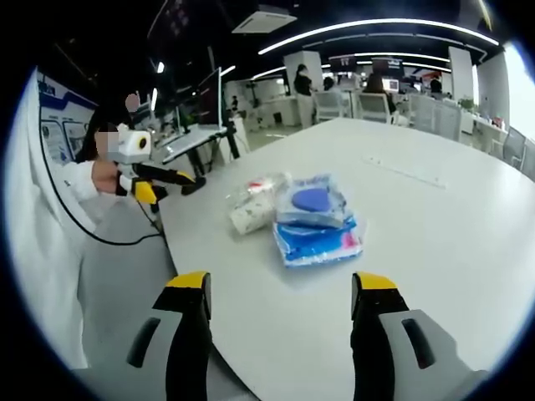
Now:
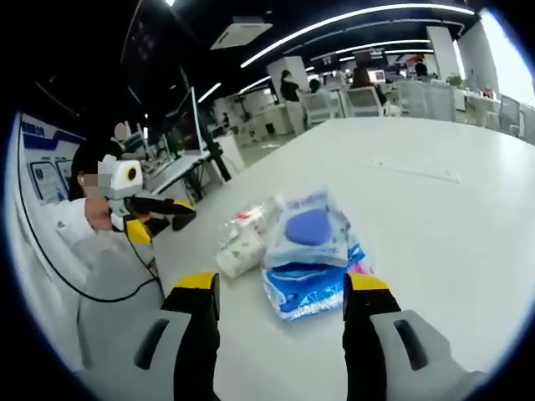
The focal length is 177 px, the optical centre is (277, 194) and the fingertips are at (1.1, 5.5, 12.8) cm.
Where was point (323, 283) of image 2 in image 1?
[322, 241]
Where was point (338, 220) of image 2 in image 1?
[337, 198]
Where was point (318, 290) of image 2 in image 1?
[317, 247]
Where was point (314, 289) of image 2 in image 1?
[314, 245]
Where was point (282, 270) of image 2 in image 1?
[289, 225]
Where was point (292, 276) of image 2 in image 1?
[297, 231]
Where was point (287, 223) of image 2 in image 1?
[293, 195]
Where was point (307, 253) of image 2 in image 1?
[311, 214]
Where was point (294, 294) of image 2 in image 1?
[297, 248]
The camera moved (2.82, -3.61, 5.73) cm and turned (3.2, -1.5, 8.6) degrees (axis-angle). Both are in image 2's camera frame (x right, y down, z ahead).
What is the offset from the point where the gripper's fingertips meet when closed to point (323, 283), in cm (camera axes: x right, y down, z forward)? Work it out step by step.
In image 1: (322, 241)
Lens distortion: too large to triangulate
Depth by eye ≈ 19.5 cm
Right of the camera ≈ 5.8 cm
Down from the camera ≈ 11.1 cm
Offset = (right, down, depth) − fingertips = (5.8, 11.1, 19.5) − (1.1, 5.5, 12.8) = (4.7, 5.6, 6.7) cm
If I closed now, would that point be between the fingertips? no
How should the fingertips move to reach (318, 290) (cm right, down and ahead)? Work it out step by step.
In image 1: (317, 247)
Lens distortion: too large to triangulate
Depth by eye ≈ 19.1 cm
Right of the camera ≈ 5.1 cm
Down from the camera ≈ 11.8 cm
Offset = (right, down, depth) − fingertips = (5.1, 11.8, 19.1) − (1.1, 5.5, 12.8) = (4.0, 6.3, 6.3) cm
If I closed now, would that point be between the fingertips? no
